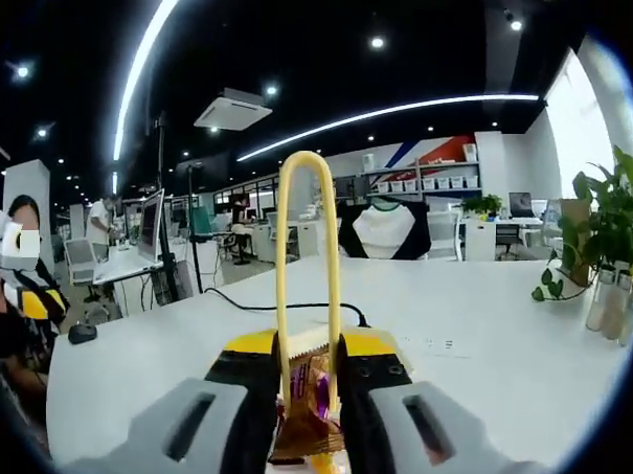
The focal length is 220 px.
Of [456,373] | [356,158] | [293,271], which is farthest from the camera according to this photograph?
[356,158]

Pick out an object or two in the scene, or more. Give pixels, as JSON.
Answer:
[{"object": "person", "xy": [5, 334]}]

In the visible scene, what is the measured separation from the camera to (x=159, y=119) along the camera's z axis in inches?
25.28

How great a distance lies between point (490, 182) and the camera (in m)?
3.27

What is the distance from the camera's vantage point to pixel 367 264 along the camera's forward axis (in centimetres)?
90.8

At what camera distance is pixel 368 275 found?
0.75 meters

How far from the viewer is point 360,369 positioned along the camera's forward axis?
73 millimetres

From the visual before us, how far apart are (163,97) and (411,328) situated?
3.67 m

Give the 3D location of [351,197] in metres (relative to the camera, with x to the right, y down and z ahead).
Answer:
(0.615, -0.705, 3.847)

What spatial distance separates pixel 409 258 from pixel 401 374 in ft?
3.13

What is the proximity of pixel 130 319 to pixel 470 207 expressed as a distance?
3.39 meters

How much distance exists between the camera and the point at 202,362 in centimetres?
30.4

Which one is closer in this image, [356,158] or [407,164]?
[407,164]

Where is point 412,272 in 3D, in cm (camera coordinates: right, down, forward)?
(34.3, 12.7, 72.6)

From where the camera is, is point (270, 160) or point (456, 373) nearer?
point (456, 373)

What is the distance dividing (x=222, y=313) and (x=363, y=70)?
321.4 centimetres

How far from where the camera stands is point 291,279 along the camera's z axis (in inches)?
30.52

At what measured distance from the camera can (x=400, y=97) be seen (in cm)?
300.9
